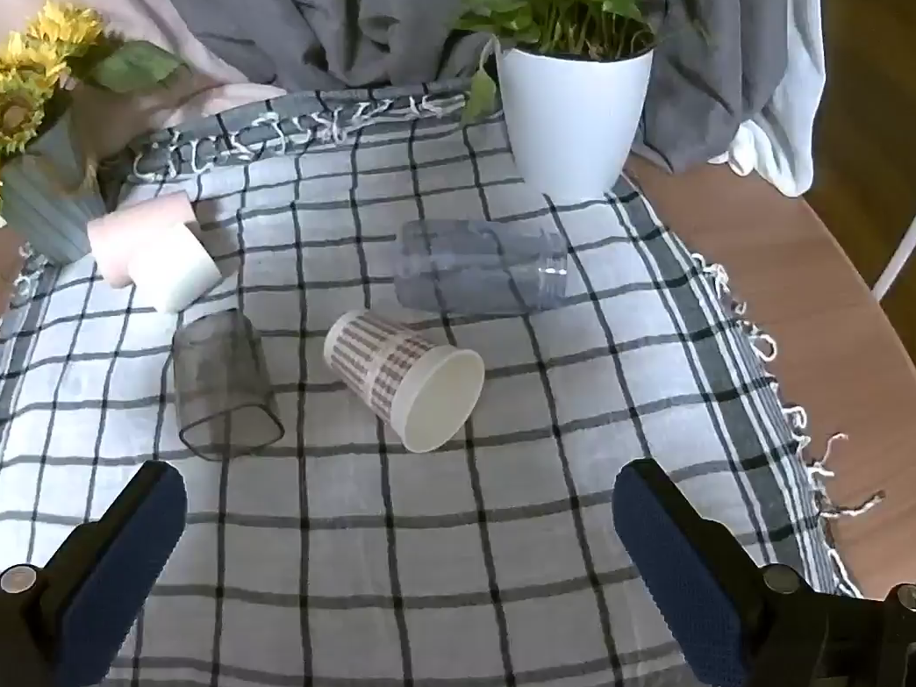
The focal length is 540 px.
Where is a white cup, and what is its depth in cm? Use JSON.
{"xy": [417, 383], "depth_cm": 30.9}
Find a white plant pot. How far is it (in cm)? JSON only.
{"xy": [573, 114], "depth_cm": 40.3}
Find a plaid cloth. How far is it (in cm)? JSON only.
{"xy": [354, 597], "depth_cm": 29.3}
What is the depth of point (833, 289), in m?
0.381
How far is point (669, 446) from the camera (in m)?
0.323
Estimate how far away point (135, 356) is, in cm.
43.7
